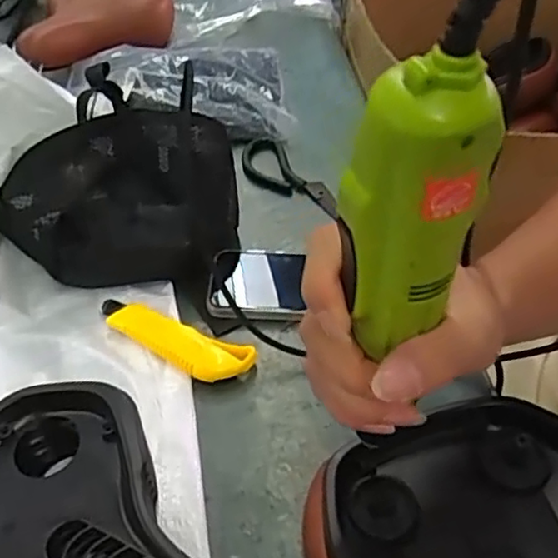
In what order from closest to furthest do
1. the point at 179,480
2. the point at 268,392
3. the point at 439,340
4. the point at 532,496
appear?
the point at 439,340 → the point at 532,496 → the point at 179,480 → the point at 268,392

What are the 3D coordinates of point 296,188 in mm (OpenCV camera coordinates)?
(19, -96, 678)

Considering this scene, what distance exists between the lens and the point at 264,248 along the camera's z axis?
2.002ft

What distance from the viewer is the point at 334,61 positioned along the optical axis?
0.889m

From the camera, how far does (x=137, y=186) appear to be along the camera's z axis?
59.6 cm

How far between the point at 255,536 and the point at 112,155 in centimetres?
35.5

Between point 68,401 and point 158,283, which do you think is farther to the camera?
point 158,283

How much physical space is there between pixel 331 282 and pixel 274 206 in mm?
412

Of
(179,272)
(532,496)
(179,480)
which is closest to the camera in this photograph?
(532,496)

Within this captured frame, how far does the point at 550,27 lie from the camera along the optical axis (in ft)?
3.528

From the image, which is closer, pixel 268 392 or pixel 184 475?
pixel 184 475

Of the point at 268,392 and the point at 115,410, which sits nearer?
the point at 115,410

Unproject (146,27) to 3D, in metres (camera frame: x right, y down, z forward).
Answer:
(-0.182, -0.345, 0.880)

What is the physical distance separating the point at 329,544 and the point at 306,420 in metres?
0.135

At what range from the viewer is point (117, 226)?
0.550 m

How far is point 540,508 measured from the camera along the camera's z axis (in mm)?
384

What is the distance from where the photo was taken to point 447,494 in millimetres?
398

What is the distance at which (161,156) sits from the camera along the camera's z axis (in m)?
0.602

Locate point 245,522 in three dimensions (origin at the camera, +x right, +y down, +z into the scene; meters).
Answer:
(-0.023, 0.168, 0.430)

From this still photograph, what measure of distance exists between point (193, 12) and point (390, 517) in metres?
0.839

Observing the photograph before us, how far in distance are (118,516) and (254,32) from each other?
2.321ft

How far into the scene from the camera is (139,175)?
0.596 metres

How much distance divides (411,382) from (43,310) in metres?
0.405
